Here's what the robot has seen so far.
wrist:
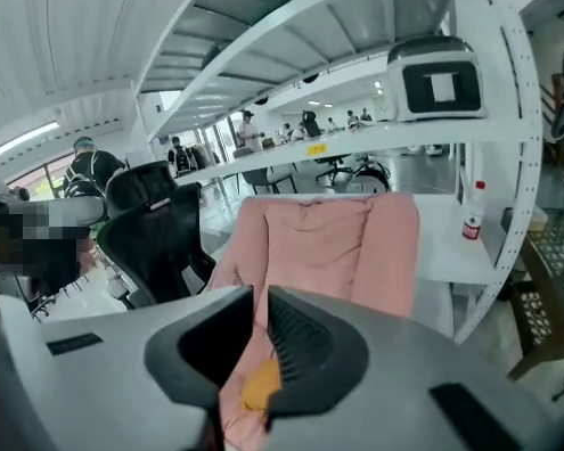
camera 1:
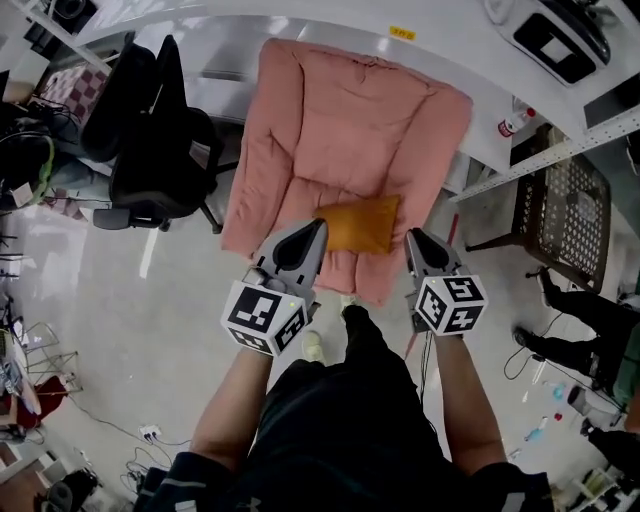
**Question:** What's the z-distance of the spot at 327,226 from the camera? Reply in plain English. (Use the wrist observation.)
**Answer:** The spot at 327,226 sits 0.523 m from the camera.

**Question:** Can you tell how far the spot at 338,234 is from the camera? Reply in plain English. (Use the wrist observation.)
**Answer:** Relative to the camera, the spot at 338,234 sits at a depth of 0.510 m.

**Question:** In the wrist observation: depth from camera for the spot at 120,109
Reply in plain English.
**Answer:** The spot at 120,109 sits 2.195 m from the camera.

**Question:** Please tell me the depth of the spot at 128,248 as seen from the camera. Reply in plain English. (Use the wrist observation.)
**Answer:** Seen from the camera, the spot at 128,248 lies at a depth of 0.511 m.

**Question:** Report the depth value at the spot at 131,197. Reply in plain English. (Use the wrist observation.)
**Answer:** The spot at 131,197 lies at roughly 0.493 m from the camera.

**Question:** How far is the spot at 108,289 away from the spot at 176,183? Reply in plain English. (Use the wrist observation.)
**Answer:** Measured in 3D, the distance from the spot at 108,289 to the spot at 176,183 is 0.706 m.

